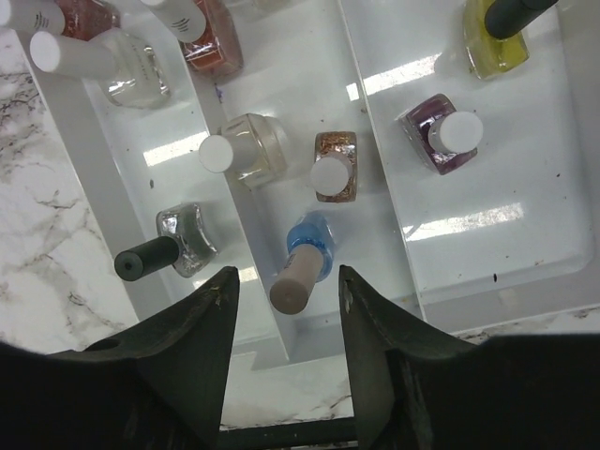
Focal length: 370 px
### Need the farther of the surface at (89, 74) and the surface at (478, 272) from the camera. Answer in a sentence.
The surface at (478, 272) is the more distant one.

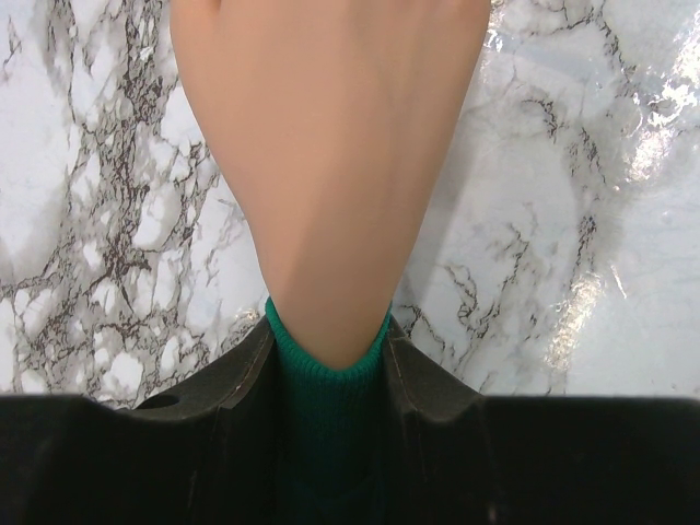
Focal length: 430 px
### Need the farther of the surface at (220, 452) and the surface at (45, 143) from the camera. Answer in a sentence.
The surface at (45, 143) is the more distant one.

